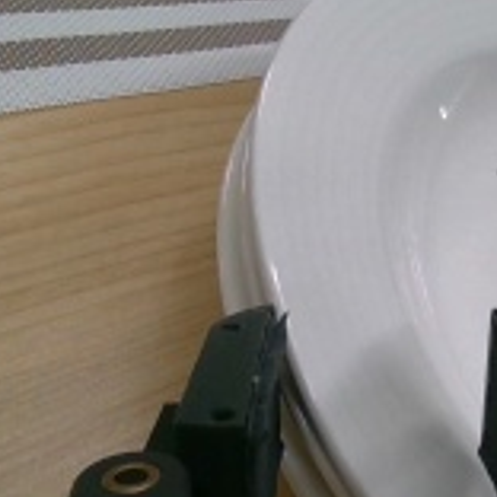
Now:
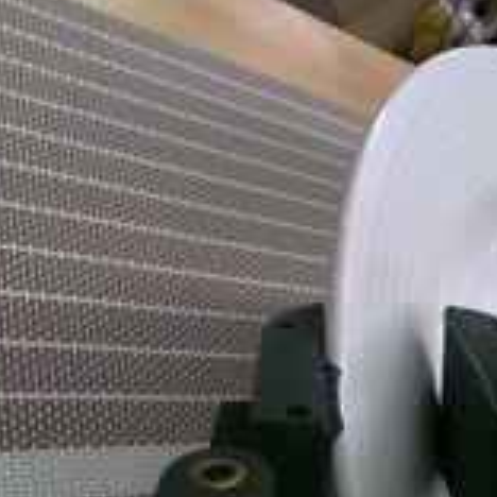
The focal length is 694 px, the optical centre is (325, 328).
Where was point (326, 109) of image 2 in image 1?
out of view
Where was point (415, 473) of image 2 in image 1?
moved
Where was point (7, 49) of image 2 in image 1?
out of view
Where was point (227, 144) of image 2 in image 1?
out of view
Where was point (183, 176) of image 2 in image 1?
out of view
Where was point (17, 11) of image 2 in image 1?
out of view
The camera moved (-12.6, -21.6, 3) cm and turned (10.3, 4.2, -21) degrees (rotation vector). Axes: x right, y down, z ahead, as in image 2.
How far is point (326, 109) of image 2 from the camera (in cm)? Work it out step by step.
Same point in image 1: out of view, so can't triangulate
Depth by eye ≈ 29.6 cm
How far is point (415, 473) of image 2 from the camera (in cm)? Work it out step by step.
Same point in image 1: it moved, so can't triangulate
Depth by eye ≈ 9.6 cm
